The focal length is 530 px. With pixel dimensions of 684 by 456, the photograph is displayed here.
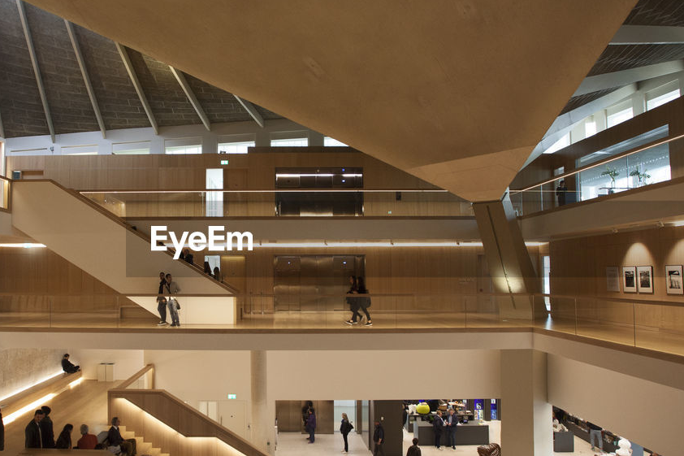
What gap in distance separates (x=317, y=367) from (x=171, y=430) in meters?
4.31

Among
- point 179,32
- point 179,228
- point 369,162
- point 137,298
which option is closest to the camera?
point 179,32

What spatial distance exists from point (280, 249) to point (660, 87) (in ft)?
43.8

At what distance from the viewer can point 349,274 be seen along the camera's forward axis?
19.1 m

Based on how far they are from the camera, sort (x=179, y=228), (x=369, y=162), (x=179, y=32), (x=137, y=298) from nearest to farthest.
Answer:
(x=179, y=32) → (x=137, y=298) → (x=179, y=228) → (x=369, y=162)

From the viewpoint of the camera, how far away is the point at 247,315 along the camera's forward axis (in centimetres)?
1266

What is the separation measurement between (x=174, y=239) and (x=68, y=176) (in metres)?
7.48

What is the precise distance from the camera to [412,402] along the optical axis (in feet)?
64.9

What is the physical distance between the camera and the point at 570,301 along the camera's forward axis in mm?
11721

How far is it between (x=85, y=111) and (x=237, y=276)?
382 inches

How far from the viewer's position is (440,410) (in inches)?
717

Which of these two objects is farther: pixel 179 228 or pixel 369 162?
pixel 369 162

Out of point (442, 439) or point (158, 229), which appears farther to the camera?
point (442, 439)

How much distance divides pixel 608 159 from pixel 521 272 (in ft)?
10.5

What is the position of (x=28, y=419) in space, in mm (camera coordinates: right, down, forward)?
(-7796, 4778, 12335)

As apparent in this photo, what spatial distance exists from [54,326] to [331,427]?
11.4 metres

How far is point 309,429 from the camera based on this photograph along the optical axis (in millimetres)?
17993

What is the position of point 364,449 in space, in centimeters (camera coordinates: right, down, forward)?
(67, 718, 1730)

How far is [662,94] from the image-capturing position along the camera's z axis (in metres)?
18.5

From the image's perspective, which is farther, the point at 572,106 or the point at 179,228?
the point at 572,106

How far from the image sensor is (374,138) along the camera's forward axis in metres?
6.20

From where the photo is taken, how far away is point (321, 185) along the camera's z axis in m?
19.7

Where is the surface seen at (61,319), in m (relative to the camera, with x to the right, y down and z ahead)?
(-6.58, 2.15, 11.74)
